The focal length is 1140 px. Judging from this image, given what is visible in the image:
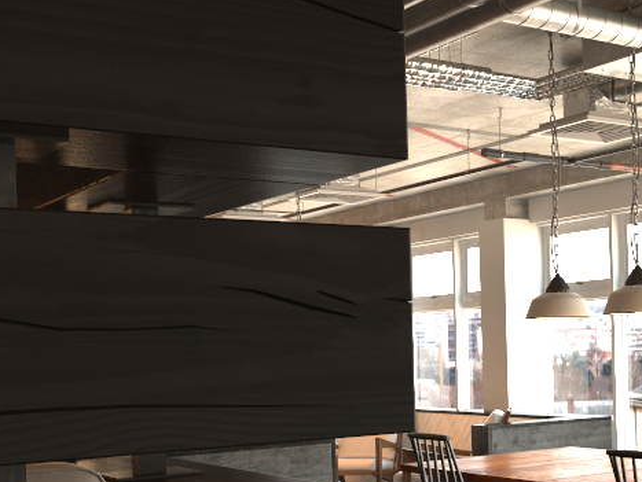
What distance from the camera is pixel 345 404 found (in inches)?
63.1

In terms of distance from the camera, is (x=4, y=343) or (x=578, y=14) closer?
(x=4, y=343)

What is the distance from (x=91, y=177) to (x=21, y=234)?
1.76ft

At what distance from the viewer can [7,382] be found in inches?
56.7

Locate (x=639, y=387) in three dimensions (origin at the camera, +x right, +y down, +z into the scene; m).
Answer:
(2.79, 1.30, 10.01)

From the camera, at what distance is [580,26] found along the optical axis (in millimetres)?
5215

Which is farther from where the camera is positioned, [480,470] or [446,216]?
[446,216]

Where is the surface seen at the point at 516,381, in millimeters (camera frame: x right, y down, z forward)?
(1843, 1349, 11143)

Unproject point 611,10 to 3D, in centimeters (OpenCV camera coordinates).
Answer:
(132, -109, 532)

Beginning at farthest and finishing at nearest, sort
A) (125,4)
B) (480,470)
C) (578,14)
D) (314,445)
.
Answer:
(314,445) > (480,470) > (578,14) > (125,4)

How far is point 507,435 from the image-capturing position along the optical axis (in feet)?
27.8

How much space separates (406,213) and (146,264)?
1168 cm

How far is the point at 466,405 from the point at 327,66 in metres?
11.4

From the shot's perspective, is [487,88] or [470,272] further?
[470,272]

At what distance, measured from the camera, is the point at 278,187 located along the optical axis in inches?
78.0

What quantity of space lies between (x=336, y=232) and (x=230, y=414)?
0.28m

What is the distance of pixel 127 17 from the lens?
154 centimetres

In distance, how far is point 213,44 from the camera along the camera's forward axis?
158 centimetres

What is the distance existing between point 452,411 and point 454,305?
2.33 metres

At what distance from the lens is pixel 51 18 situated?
150 cm

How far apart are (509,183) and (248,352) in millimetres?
9917

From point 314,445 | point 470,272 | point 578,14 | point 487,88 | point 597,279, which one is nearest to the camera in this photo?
point 578,14

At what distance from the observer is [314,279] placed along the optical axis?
160 centimetres
